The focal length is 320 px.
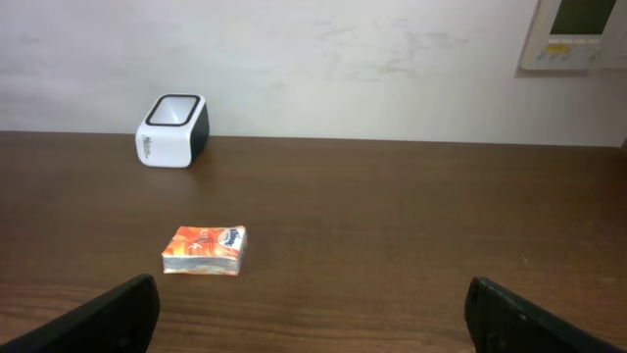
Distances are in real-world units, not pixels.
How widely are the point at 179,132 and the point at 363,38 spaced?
0.336 meters

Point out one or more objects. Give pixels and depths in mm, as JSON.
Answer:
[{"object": "orange packet", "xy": [204, 249], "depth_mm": 310}, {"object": "scanner", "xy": [172, 129], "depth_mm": 492}]

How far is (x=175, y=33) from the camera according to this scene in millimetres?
540

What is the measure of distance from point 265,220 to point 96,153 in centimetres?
38.4

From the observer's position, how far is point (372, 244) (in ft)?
1.195

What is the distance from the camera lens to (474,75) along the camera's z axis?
55.1cm

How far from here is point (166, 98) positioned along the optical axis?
55.6 centimetres

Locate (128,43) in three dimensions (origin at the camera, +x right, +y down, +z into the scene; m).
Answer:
(-0.318, -0.230, 0.552)

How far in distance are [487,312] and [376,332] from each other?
8.15 inches

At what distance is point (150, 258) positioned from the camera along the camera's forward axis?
0.343 meters

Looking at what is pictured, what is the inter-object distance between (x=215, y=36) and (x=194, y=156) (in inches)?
8.16

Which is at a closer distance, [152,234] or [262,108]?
[152,234]

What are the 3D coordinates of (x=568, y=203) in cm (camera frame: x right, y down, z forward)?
(35.9, 3.9, 43.7)

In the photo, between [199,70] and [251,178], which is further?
[199,70]

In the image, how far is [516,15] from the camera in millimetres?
500

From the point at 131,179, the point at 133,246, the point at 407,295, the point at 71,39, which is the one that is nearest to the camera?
the point at 407,295

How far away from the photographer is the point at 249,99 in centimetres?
59.3

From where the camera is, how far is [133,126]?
2.069 ft
